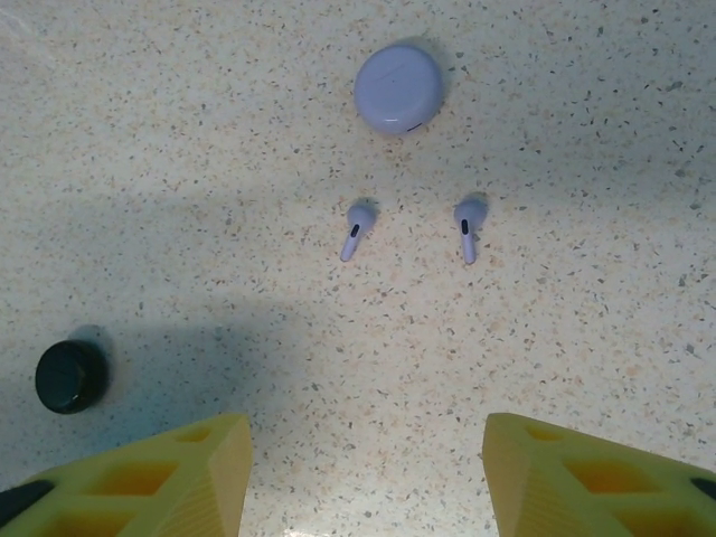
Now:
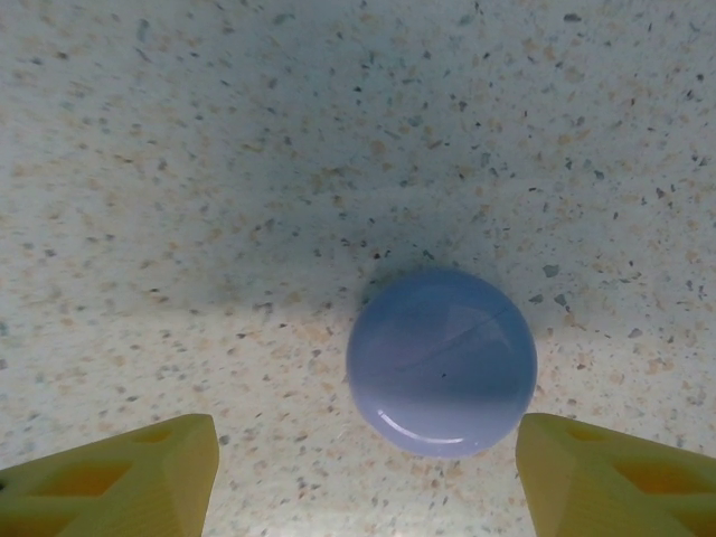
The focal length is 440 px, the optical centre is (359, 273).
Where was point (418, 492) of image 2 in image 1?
[389, 170]
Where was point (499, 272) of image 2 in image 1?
[434, 58]
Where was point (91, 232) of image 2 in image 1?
[248, 59]
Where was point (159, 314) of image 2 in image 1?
[273, 93]
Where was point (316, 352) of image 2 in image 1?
[344, 104]
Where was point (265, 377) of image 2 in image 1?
[319, 118]
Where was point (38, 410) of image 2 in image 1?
[213, 143]
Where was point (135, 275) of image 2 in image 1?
[265, 76]
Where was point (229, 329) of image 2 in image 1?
[305, 97]
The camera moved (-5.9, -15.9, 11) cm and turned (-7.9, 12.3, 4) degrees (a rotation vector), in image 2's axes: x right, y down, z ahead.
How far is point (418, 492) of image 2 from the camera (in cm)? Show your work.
Same point in image 1: (389, 170)
Lens distortion: small
Without the rotation = (389, 170) rotated by (7.9, -12.3, -4) degrees = (283, 103)
Disparity in y = 103 - 492 = -389 px
Pixels from centre = 103 - 273 = -170 px
Depth = (focal length * move down - pixels from centre * move ahead) / disparity = (440 * (-15.9) - (-170) * 11) / (-389) = (-6996 - (-1870)) / (-389) = -5126 / (-389) = 13.2 cm
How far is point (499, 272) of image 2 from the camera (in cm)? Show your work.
Same point in image 1: (434, 58)
Lens distortion: small
Without the rotation = (434, 58) rotated by (7.9, -12.3, -4) degrees = (323, -22)
Disparity in y = -22 - 272 = -294 px
Pixels from centre = -22 - 273 = -295 px
Depth = (focal length * move down - pixels from centre * move ahead) / disparity = (440 * (-15.9) - (-295) * 11) / (-294) = (-6996 - (-3245)) / (-294) = -3751 / (-294) = 12.8 cm
